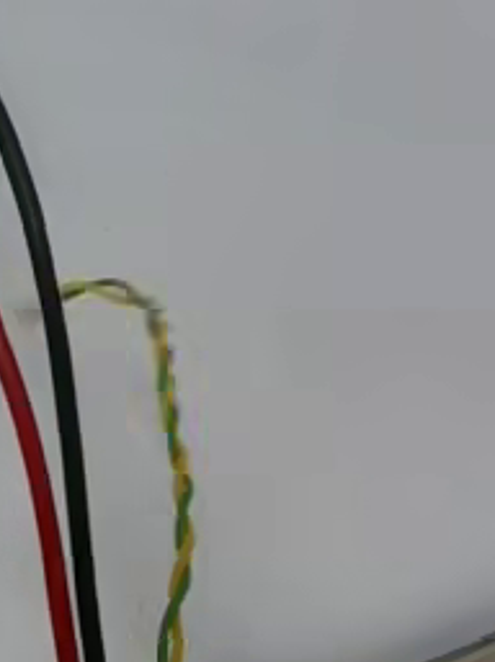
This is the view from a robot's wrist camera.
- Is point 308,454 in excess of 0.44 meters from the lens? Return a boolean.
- False
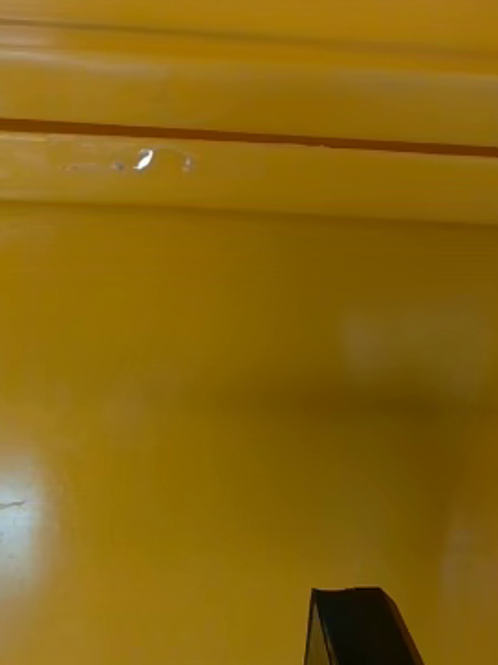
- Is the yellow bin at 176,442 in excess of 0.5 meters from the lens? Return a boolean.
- False
